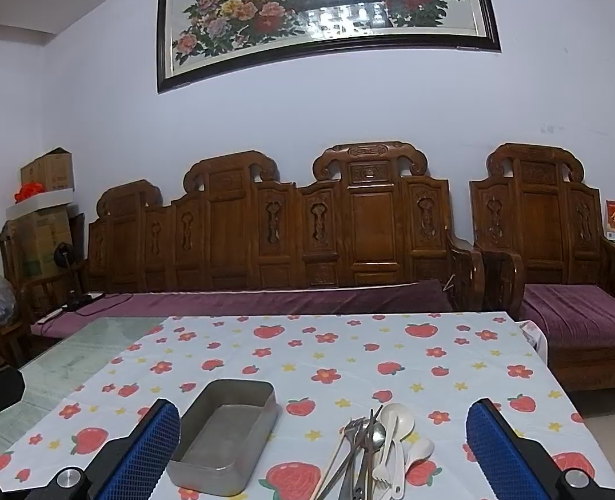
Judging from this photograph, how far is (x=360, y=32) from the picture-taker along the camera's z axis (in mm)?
1491

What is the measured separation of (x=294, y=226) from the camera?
166.3cm

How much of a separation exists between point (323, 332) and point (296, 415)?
33.2 cm

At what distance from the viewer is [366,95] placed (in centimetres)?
155.4

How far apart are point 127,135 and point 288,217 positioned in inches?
46.61

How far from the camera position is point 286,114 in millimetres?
1659

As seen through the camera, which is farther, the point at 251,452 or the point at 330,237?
the point at 330,237

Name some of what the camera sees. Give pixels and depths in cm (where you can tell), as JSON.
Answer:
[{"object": "carved dark wooden bench", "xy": [280, 241], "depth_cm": 167.6}, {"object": "metal tray", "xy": [226, 438], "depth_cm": 48.2}, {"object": "utensils", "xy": [372, 458], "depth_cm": 40.8}, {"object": "framed peacock-and-peony painting", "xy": [326, 0]}]

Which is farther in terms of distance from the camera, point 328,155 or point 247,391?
point 328,155

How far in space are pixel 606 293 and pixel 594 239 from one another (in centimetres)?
30.7

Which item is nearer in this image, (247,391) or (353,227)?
(247,391)

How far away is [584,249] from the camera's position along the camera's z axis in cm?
129.3

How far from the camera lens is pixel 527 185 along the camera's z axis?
138.9cm

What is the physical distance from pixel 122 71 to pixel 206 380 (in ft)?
6.869

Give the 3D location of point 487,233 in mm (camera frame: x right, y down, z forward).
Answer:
(809, -99, 1448)

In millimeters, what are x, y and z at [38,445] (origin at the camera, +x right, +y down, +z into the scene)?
(-518, 336, 439)

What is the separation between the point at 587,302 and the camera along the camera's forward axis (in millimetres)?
1033

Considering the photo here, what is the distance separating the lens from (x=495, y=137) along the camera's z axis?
143.5cm
